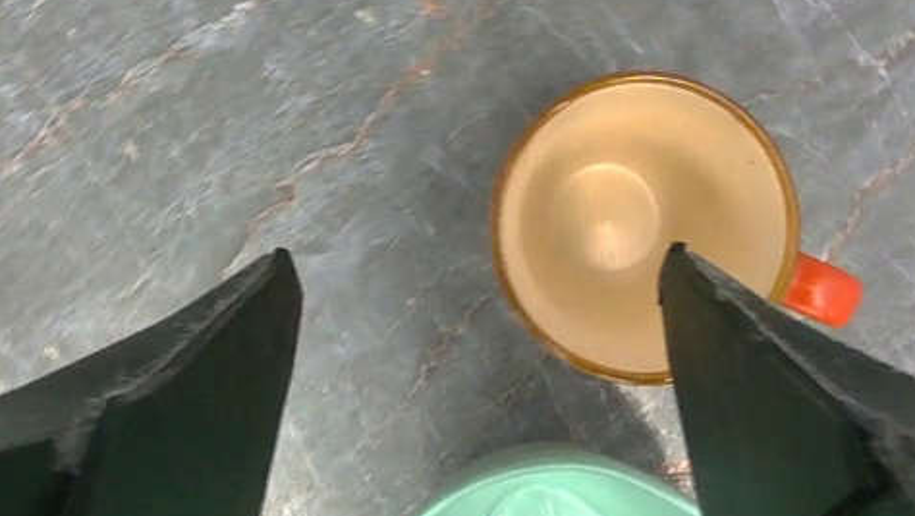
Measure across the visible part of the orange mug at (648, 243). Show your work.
Physical size ≈ 6.2 cm
Opposite edges: (523, 320), (782, 162)
Size in pixels = √((782 - 523)² + (320 - 162)²) = 303 px
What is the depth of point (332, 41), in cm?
22.5
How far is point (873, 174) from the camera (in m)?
0.23
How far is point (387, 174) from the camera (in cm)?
22.5
